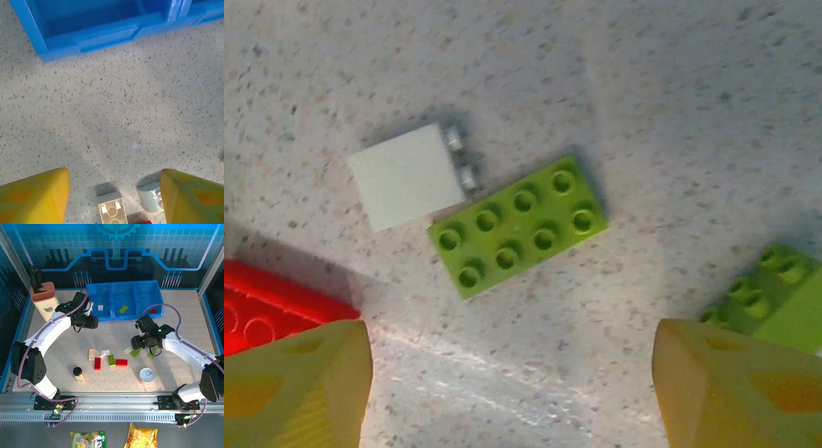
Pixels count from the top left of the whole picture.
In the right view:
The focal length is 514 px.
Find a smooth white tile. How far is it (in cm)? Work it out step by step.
Location: (408, 177)
Edge pixels: (359, 194), (468, 155)
Apparent size = √((468 − 359)² + (194 − 155)²) = 116 px
True size ≈ 4.4 cm
Distance from the camera = focal length × true size ÷ apparent size = 514 × 4.4 ÷ 116 = 19.5 cm
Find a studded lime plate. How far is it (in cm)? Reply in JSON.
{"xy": [519, 226], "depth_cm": 19.4}
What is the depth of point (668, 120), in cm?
19.6
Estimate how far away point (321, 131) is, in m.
0.21
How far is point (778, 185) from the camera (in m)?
0.19
